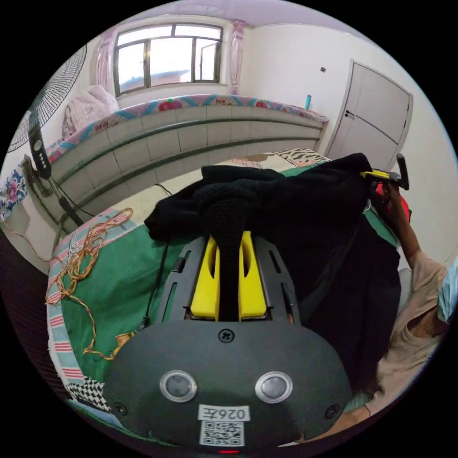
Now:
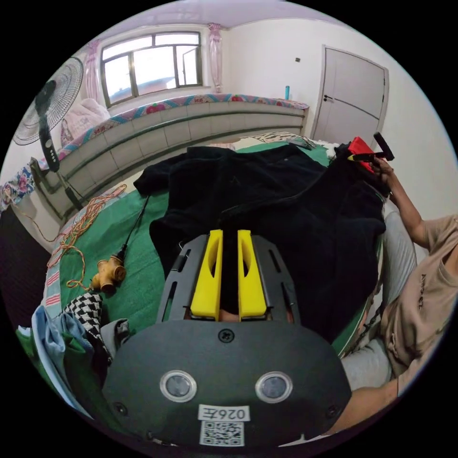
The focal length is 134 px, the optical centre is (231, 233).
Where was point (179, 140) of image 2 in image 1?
[194, 145]
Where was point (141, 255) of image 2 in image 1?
hidden
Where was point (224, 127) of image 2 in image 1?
[244, 135]
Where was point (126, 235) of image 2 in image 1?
[144, 301]
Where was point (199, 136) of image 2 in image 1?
[217, 142]
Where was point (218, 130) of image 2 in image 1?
[237, 137]
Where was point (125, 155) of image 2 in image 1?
[131, 158]
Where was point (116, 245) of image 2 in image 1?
[131, 310]
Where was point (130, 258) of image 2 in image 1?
hidden
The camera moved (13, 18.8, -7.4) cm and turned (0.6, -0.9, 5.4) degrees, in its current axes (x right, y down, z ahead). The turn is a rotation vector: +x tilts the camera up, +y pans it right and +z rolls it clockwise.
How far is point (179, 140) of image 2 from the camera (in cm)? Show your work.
Same point in image 1: (194, 145)
Lens distortion: too large to triangulate
Depth ≈ 102.8 cm
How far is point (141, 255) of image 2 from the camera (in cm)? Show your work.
Same point in image 1: hidden, so can't triangulate
Depth ≈ 31.1 cm
